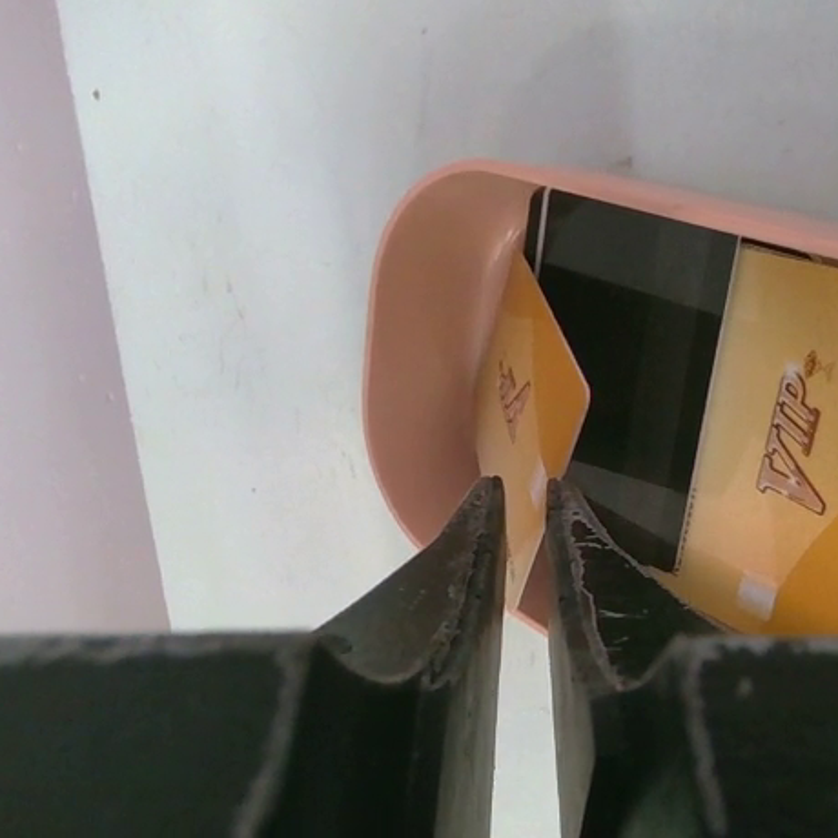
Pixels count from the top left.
Swinging the camera left or right: which one points it more at the black plastic card @ (649, 330)? Return JSON.
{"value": "right"}

Which thirds line could the black plastic card @ (649, 330) reach without crossing the centre of the frame: right or left? Return JSON.
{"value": "right"}

